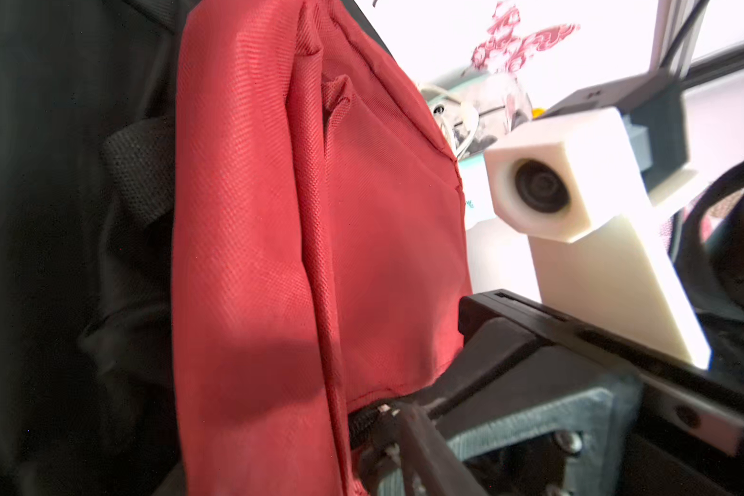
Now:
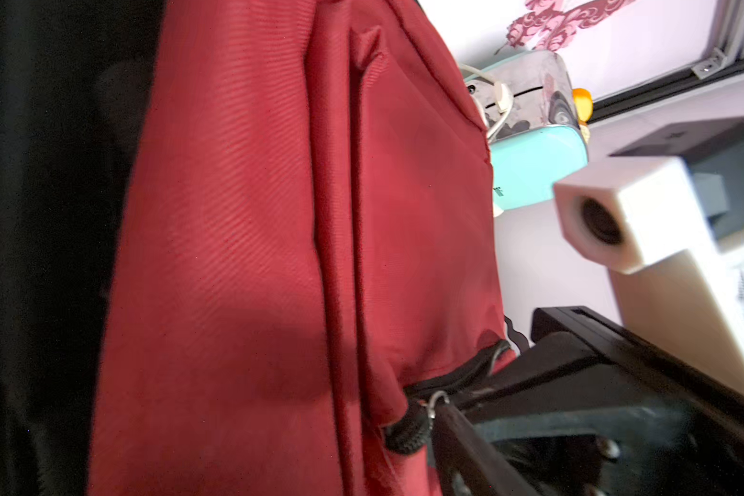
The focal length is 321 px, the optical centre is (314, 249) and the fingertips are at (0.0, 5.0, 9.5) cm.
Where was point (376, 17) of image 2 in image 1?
[347, 65]
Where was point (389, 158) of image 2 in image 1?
[362, 188]
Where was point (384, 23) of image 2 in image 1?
[354, 69]
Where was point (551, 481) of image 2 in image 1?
[509, 490]
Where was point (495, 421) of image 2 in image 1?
[457, 438]
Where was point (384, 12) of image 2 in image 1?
[355, 59]
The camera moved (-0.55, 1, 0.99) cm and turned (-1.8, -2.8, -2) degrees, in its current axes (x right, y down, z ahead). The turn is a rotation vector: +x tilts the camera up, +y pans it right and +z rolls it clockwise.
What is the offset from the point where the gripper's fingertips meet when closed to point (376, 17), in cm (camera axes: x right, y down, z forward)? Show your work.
In image 1: (347, 65)
Lens distortion: small
With the camera's turn undone = (347, 65) rotated by (1.8, 2.8, 2) degrees = (370, 52)
Parallax in y = 52 - 17 = 35 px
Pixels from centre = 52 - 249 = -197 px
Depth = (focal length · move down - pixels from centre · move ahead) / parallax = (321 · 1 - (-197) · 0.99) / 35 = (321 - (-195.03)) / 35 = 516.03 / 35 = 14.7 cm
Right of the camera ≈ 2.9 cm
Down from the camera ≈ -9.9 cm
From the fingertips = (right, down, depth) - fingertips = (2.9, -9.9, 14.7) - (0.0, 5.0, 9.5) = (2.9, -14.9, 5.2) cm
Is that point where the fingertips would close? no
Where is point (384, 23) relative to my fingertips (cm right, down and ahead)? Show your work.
In image 1: (354, 69)
Lens distortion: small
With the camera's turn undone = (354, 69) rotated by (1.8, 2.8, 2) degrees = (378, 56)
Parallax in y = 56 - 23 = 33 px
Pixels from centre = 56 - 249 = -193 px
Depth = (focal length · move down - pixels from centre · move ahead) / parallax = (321 · 1 - (-193) · 0.99) / 33 = (321 - (-191.07)) / 33 = 512.07 / 33 = 15.5 cm
Right of the camera ≈ 3.4 cm
Down from the camera ≈ -10.2 cm
From the fingertips = (right, down, depth) - fingertips = (3.4, -10.2, 15.5) - (0.0, 5.0, 9.5) = (3.4, -15.2, 6.0) cm
Is that point where the fingertips would close? no
